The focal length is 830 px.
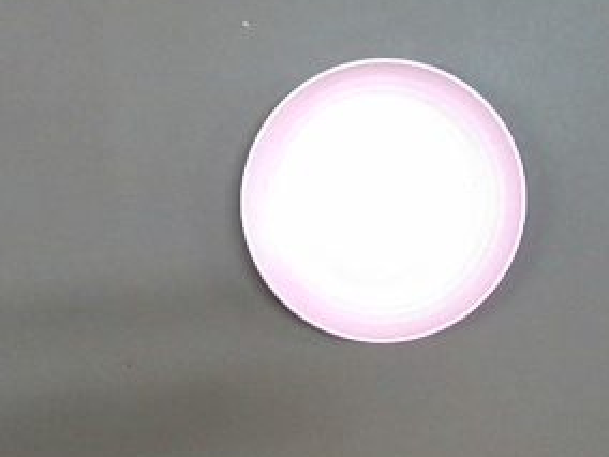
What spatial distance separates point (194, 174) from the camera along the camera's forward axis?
1.981 feet

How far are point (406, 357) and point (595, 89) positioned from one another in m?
0.235

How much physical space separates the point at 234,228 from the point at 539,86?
0.789ft

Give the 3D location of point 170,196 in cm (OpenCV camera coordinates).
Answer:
(-9.8, -2.3, 60.5)

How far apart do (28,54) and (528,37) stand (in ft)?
1.177

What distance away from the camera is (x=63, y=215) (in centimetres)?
60.6

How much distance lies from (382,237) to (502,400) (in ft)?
0.497

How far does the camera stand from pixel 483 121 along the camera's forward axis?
58.4 centimetres

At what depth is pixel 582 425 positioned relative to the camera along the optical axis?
61.6 centimetres

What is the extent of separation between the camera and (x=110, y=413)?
0.617 m

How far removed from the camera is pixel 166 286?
610mm

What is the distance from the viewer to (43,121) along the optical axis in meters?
0.602

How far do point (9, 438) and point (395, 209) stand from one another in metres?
0.337

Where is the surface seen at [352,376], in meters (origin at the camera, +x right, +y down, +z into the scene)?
(0.035, 0.110, 0.614)

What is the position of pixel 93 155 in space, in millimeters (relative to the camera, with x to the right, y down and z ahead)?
(-154, -53, 603)

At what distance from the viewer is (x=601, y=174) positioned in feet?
1.978

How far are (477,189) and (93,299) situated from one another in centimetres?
29.1

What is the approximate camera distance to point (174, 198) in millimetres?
605
